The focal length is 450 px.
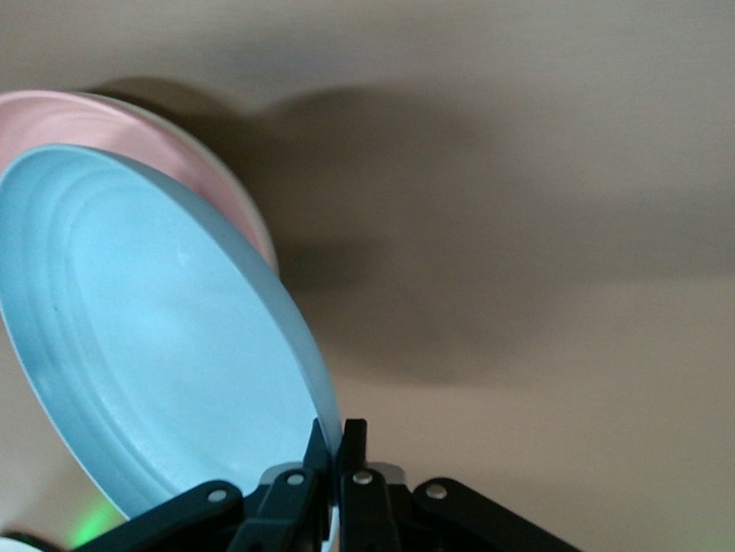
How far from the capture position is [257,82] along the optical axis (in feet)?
0.778

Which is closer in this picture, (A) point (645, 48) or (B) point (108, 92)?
(A) point (645, 48)

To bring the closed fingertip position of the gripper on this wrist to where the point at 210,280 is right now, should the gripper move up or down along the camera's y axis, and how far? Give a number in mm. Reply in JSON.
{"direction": "up", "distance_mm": 59}

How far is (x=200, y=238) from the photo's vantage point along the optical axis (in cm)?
15.6

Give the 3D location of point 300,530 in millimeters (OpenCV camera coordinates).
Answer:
(-15, 55, 96)

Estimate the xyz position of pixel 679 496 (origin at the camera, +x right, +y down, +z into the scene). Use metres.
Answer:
(0.227, 0.161, 0.324)

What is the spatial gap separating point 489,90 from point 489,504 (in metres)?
0.184

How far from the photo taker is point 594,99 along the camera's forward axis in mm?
207

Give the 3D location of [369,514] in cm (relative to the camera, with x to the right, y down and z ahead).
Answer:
(0.0, 5.2, 9.6)

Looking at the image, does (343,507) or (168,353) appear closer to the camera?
(343,507)

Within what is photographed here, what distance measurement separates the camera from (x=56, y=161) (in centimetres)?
16.1

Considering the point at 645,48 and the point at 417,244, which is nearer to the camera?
the point at 645,48

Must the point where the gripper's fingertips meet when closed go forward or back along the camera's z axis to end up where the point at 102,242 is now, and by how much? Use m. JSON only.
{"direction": "forward", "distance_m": 0.020}

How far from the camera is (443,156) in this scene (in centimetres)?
23.6

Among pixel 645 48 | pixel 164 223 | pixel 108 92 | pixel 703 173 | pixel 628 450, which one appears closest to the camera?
pixel 164 223

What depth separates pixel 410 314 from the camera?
0.970ft

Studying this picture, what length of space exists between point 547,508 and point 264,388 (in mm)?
305

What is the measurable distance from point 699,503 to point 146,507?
372 mm

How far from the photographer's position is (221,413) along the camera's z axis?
204 mm

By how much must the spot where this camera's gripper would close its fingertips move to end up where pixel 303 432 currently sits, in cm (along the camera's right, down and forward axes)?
(-1.6, 0.3, 1.7)

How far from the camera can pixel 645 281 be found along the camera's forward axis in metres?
0.248

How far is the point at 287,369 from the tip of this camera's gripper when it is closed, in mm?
33

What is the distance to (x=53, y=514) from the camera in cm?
56.2

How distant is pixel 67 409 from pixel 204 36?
0.207 meters

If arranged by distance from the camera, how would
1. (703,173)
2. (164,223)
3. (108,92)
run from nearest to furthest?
1. (164,223)
2. (703,173)
3. (108,92)

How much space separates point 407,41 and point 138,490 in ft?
0.866

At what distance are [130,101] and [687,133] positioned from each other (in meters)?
0.297
